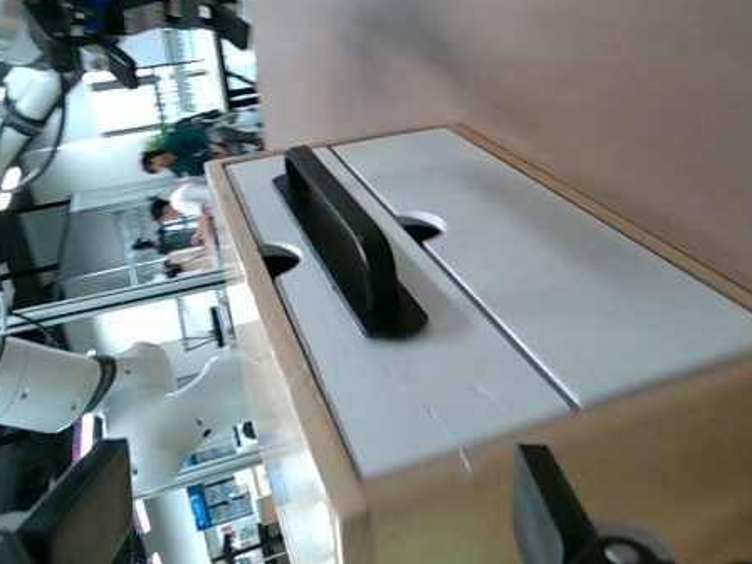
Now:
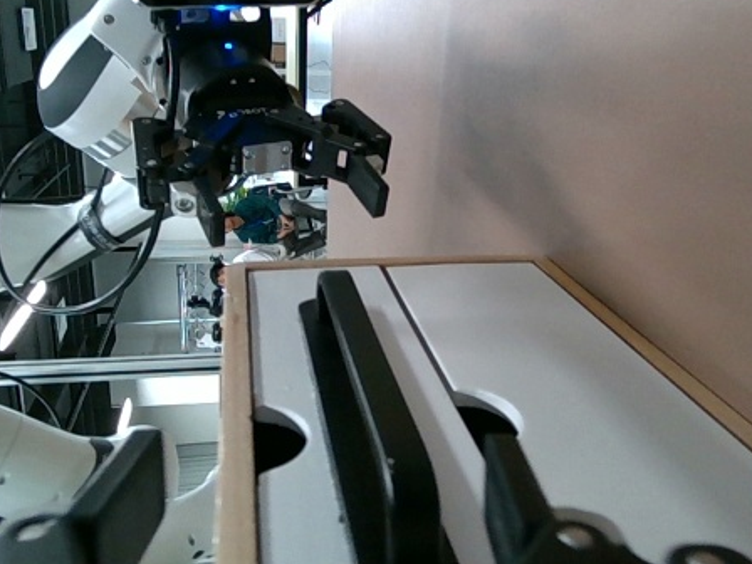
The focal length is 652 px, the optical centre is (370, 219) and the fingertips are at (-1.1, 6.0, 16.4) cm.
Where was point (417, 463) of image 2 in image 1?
[378, 237]
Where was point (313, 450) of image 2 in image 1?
[306, 261]
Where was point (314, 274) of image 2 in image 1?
[279, 157]
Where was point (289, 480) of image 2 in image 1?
[295, 278]
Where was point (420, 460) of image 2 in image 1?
[378, 235]
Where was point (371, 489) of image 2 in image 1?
[350, 267]
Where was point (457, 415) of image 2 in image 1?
[401, 229]
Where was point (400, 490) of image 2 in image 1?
[369, 255]
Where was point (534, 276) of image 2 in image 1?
[447, 135]
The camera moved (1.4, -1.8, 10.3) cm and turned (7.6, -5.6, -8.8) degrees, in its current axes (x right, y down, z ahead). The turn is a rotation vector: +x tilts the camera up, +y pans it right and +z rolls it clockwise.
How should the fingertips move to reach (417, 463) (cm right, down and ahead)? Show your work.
Match in image 1: (378, 237)
Lens distortion: small
Corrected for the turn = (378, 237) rotated by (-7.6, 5.6, 8.8) degrees = (433, 330)
Disparity in y = 330 − 463 = -133 px
Pixels from centre = 330 − 219 = 111 px
Depth = (focal length × move down − pixels from centre × move ahead) / disparity = (652 × (-1.8) − 111 × 10.3) / (-133) = (-1173.6 − 1143.3) / (-133) = -2316.9 / (-133) = 17.4 cm
Right of the camera = (x − centre x) × depth / focal length = (417 − 370) × 17.4 / 652 = 1.3 cm
Down from the camera = (y − centre y) × depth / focal length = (463 − 219) × 17.4 / 652 = 6.5 cm
Offset = (right, down, depth) − fingertips = (1.3, 6.5, 17.4) − (-1.1, 6.0, 16.4) = (2.4, 0.5, 1.0) cm
Between the fingers? maybe
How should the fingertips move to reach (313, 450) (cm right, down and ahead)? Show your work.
Match in image 1: (306, 261)
Lens distortion: small
Corrected for the turn = (306, 261) rotated by (-7.6, 5.6, 8.8) degrees = (357, 343)
Disparity in y = 343 − 450 = -107 px
Pixels from centre = 343 − 219 = 124 px
Depth = (focal length × move down − pixels from centre × move ahead) / disparity = (652 × (-1.8) − 124 × 10.3) / (-107) = (-1173.6 − 1277.2) / (-107) = -2450.8 / (-107) = 22.9 cm
Right of the camera = (x − centre x) × depth / focal length = (313 − 370) × 22.9 / 652 = -2.0 cm
Down from the camera = (y − centre y) × depth / focal length = (450 − 219) × 22.9 / 652 = 8.1 cm
Offset = (right, down, depth) − fingertips = (-2.0, 8.1, 22.9) − (-1.1, 6.0, 16.4) = (-0.9, 2.1, 6.5) cm
Between the fingers? no
